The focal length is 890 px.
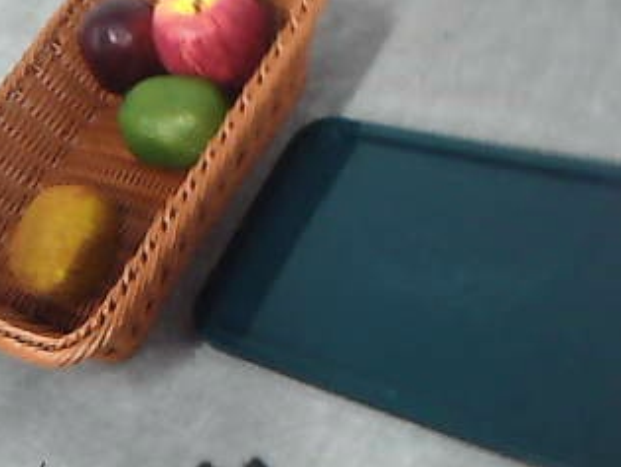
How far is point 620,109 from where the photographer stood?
494 mm

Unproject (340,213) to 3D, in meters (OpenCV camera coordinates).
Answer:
(0.016, -0.011, 0.503)

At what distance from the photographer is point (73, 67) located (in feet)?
1.941

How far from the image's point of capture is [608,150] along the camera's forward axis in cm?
48.0

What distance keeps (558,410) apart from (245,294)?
6.88 inches

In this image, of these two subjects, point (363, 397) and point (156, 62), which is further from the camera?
point (156, 62)

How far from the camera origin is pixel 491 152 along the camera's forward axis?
0.494 metres

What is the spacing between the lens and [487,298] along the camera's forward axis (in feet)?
1.460

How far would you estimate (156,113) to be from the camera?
0.512 metres

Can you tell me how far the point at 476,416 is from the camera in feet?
1.344

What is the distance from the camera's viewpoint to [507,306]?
44.0cm

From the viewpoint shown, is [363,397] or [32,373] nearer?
[363,397]

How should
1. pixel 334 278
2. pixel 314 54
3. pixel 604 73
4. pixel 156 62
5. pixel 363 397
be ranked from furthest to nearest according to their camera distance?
pixel 314 54, pixel 156 62, pixel 604 73, pixel 334 278, pixel 363 397

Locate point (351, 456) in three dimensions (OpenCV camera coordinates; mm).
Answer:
(20, 106, 420)

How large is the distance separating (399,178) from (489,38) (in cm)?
11.3

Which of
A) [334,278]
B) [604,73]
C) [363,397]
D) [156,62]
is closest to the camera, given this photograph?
[363,397]

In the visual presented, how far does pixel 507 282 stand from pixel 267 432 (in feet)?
0.458

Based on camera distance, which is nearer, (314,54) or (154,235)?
(154,235)

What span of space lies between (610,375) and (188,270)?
23.5 cm

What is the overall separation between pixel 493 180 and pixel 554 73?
81 mm

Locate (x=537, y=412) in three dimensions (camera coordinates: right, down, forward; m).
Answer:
(0.100, 0.080, 0.404)

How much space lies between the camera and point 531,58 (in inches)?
21.05

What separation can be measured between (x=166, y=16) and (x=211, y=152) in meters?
0.107
